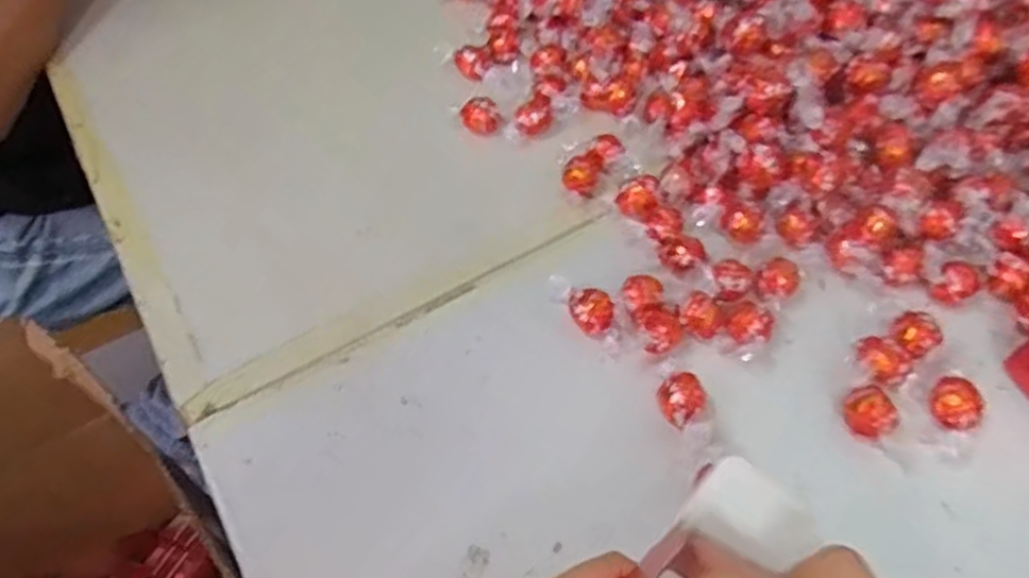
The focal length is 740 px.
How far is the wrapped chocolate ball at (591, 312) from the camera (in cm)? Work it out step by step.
Endpoints: (591, 287), (591, 336)
True size ~ 3.2 cm
Size in the image = 336 - 287 = 49 px
Distance = focal length * true size / size in the image = 740 * 3.2 / 49 = 48.3 cm
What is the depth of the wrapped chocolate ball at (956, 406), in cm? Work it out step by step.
Endpoints: (928, 403), (984, 403)
True size ~ 3.3 cm
Size in the image = 984 - 928 = 56 px
Distance = focal length * true size / size in the image = 740 * 3.3 / 56 = 43.6 cm
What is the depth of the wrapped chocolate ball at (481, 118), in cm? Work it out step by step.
Endpoints: (459, 116), (501, 116)
True size ~ 3.5 cm
Size in the image = 501 - 459 = 42 px
Distance = focal length * true size / size in the image = 740 * 3.5 / 42 = 61.7 cm
